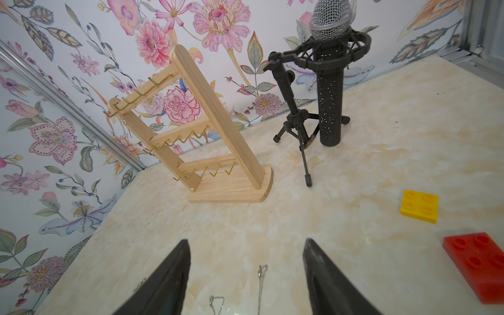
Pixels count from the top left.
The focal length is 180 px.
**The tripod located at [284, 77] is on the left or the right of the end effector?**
right

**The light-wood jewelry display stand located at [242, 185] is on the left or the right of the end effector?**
left

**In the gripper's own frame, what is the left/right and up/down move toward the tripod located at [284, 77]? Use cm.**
6.1 cm right, then 6.0 cm up

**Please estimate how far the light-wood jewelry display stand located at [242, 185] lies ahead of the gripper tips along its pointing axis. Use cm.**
around 26.9 cm

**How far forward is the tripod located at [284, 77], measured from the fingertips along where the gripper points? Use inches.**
around 9.9 in

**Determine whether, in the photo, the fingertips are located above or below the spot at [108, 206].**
below

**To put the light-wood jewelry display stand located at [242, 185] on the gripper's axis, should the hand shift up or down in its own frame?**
down

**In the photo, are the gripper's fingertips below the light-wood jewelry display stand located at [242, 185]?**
yes

